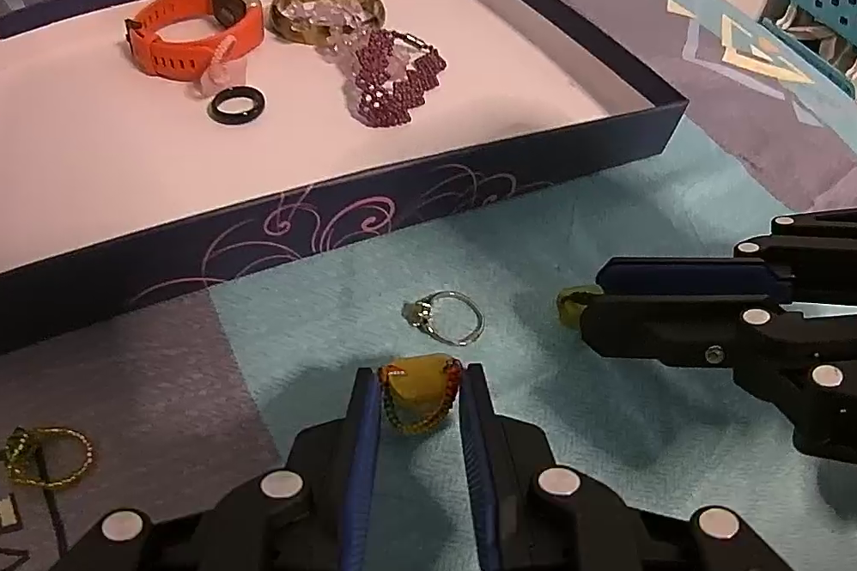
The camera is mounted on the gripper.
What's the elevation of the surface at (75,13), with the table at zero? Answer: Its height is 0.018 m.
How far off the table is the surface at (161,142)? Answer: Its height is 0.000 m.
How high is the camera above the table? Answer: The camera is at 0.130 m.
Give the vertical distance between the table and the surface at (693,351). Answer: It's 0.035 m up.
